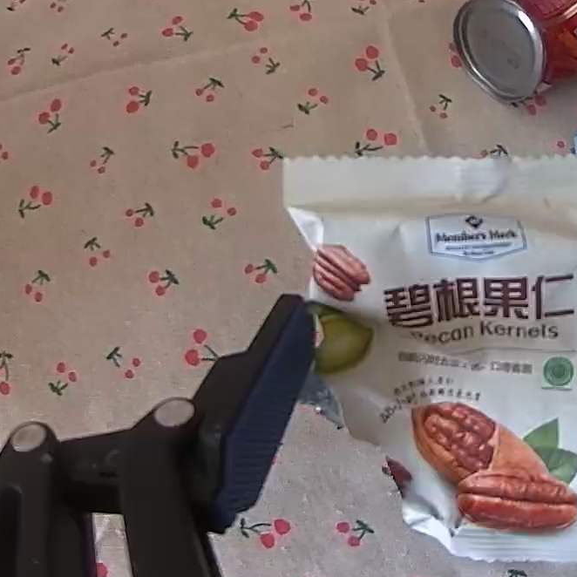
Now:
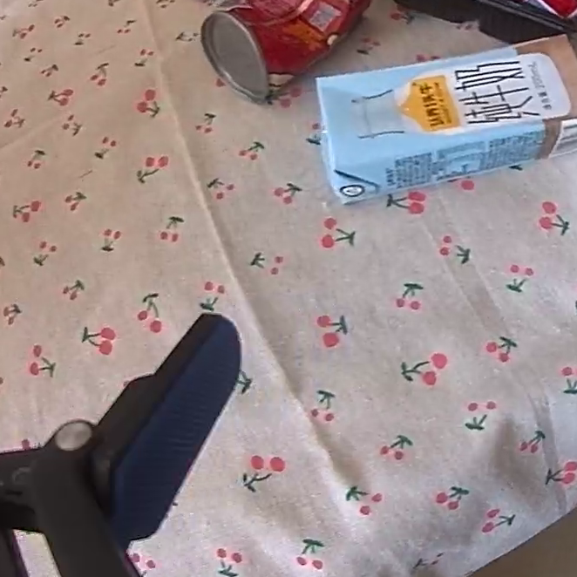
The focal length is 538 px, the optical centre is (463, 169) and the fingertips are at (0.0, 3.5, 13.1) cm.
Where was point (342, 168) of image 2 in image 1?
out of view
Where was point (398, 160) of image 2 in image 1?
out of view
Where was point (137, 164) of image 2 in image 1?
[355, 133]
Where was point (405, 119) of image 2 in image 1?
out of view
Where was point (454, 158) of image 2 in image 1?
out of view
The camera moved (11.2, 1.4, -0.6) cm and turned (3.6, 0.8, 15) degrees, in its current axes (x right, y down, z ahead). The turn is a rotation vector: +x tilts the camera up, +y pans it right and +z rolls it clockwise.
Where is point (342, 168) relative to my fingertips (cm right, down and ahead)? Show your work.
Same point in image 1: out of view, so can't triangulate
Estimated depth ≈ 20.8 cm
Right of the camera = (x − centre x) × depth ÷ focal length = (342 − 463) × 20.8 ÷ 538 = -4.7 cm
Down from the camera = (y − centre y) × depth ÷ focal length = (168 − 169) × 20.8 ÷ 538 = 0.0 cm
From the fingertips = (right, down, depth) − fingertips = (-4.7, 0.0, 20.8) − (0.0, 3.5, 13.1) = (-4.7, -3.5, 7.7) cm
Between the fingers? no
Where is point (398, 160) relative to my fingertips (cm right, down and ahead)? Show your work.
Same point in image 1: out of view, so can't triangulate
Estimated depth ≈ 21.4 cm
Right of the camera = (x − centre x) × depth ÷ focal length = (398 − 463) × 21.4 ÷ 538 = -2.6 cm
Down from the camera = (y − centre y) × depth ÷ focal length = (160 − 169) × 21.4 ÷ 538 = -0.4 cm
From the fingertips = (right, down, depth) − fingertips = (-2.6, -0.4, 21.4) − (0.0, 3.5, 13.1) = (-2.6, -3.9, 8.3) cm
Between the fingers? no
